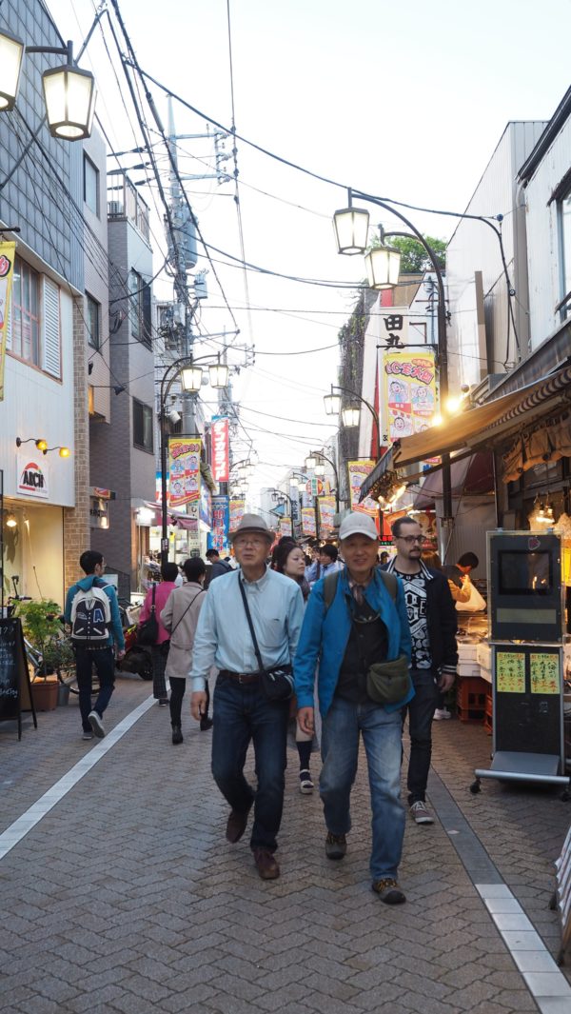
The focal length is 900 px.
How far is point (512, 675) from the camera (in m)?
6.91
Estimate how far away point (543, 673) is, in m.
6.84
